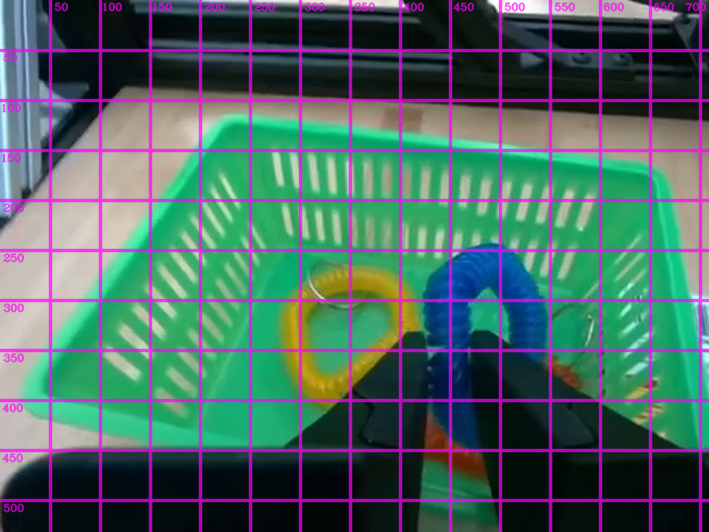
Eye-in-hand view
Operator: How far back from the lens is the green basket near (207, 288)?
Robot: 0.167 m.
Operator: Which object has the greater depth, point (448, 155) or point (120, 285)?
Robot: Point (448, 155).
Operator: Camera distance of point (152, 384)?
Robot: 0.146 m.
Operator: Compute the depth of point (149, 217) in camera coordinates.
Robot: 0.146 m.
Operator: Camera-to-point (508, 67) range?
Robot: 0.247 m.
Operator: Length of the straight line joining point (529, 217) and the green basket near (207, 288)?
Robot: 0.115 m.
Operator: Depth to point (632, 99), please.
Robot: 0.246 m.
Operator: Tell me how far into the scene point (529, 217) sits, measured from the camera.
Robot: 0.166 m.
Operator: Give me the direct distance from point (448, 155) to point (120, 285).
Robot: 0.106 m.
